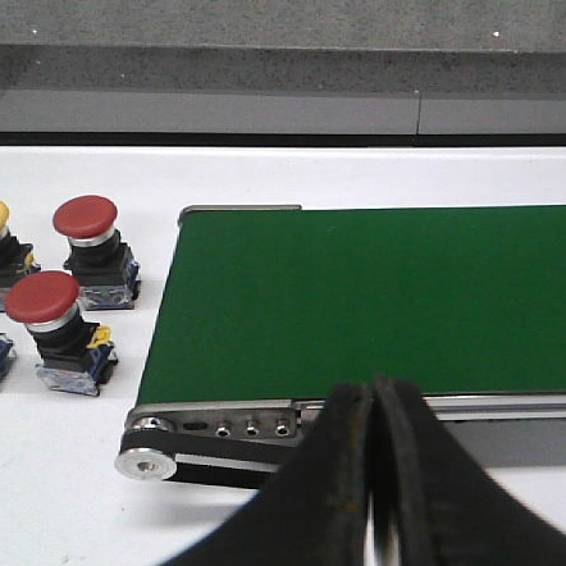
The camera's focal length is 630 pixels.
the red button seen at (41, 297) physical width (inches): 1.4
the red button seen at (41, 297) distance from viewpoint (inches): 13.5
